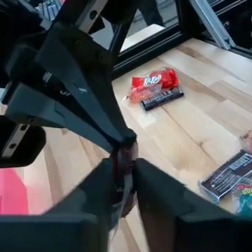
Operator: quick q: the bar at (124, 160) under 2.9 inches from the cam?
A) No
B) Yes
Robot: A) No
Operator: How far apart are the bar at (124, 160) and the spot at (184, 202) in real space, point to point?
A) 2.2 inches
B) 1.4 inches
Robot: A) 2.2 inches
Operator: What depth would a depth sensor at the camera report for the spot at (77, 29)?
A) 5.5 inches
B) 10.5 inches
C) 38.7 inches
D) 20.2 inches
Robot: A) 5.5 inches
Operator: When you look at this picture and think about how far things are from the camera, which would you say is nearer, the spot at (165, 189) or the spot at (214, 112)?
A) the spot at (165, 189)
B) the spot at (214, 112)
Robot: A) the spot at (165, 189)
